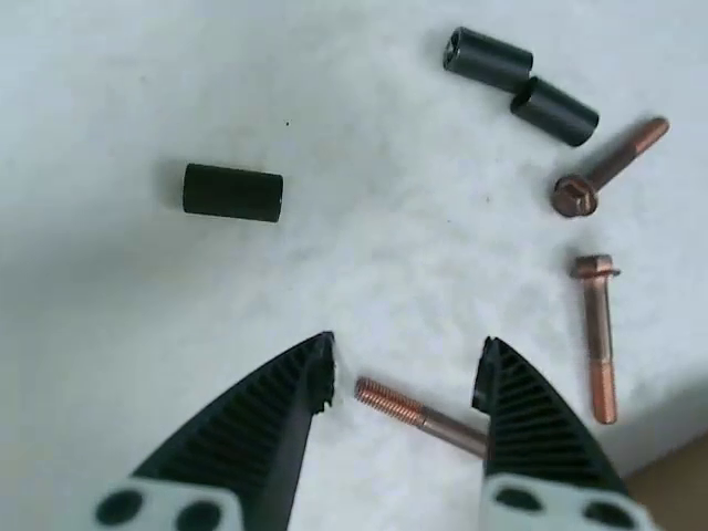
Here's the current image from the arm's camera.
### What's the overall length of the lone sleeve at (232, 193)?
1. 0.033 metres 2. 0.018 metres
1

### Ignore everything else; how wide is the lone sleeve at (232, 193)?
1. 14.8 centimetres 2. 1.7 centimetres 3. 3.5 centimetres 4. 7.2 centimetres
2

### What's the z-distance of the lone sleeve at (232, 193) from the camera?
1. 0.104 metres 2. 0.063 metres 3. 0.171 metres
3

